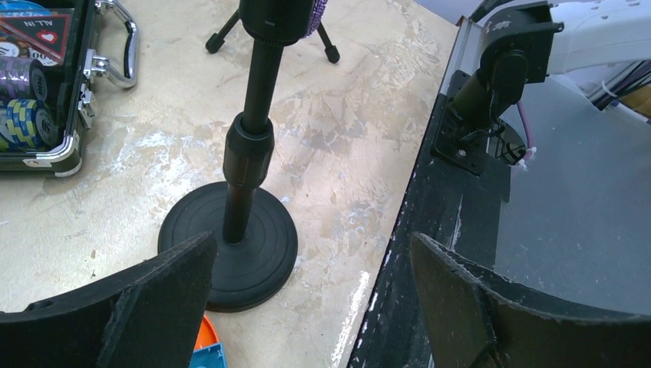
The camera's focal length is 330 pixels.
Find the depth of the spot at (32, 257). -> 22.6 centimetres
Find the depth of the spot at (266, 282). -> 25.4 centimetres
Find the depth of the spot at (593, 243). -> 40.8 centimetres
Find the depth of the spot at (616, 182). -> 49.7 centimetres
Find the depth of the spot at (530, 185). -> 43.1 centimetres
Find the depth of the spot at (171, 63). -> 35.5 centimetres
